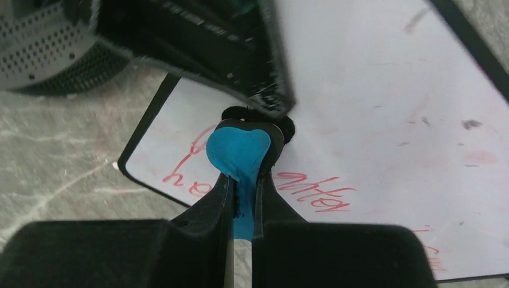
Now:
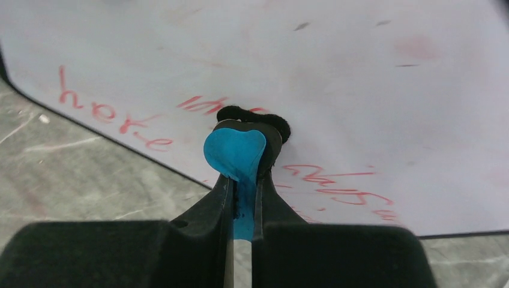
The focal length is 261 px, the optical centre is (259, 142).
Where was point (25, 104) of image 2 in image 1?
[102, 151]
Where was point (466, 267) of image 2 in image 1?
out of view
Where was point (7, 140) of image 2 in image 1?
[81, 179]
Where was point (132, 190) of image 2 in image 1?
hidden
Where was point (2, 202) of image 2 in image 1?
hidden
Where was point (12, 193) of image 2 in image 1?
hidden
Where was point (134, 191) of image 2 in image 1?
hidden
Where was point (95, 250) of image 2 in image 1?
on the gripper
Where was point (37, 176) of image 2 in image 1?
[99, 214]
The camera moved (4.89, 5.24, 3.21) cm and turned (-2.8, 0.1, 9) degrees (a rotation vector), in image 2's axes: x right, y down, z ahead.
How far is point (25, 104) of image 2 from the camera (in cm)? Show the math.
In image 1: (102, 151)
Lens distortion: small
Corrected for the turn = (102, 151) rotated by (2.8, -0.1, -9) degrees = (104, 163)
Parallax in x = 104 - 25 = 79 px
Pixels from centre = 104 - 259 = -155 px
Depth = (focal length * move right - pixels from centre * move ahead) / parallax = (261 * 4.89 - (-155) * 3.21) / 79 = (1276.29 - (-497.55)) / 79 = 1773.84 / 79 = 22.5 cm
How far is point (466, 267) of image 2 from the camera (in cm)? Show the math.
In image 1: out of view, so can't triangulate
Depth by eye ≈ 31.5 cm
